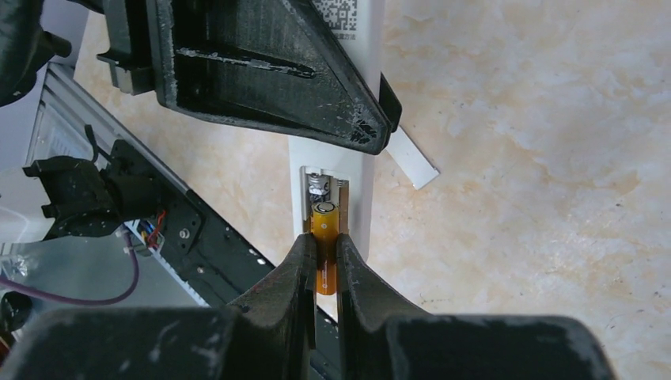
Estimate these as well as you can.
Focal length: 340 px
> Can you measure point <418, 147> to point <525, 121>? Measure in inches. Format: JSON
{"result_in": 3.6}
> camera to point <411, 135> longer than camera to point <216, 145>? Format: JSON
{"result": false}
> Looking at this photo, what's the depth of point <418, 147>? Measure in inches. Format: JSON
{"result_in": 12.8}
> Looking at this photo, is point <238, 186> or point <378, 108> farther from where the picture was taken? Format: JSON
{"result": "point <238, 186>"}
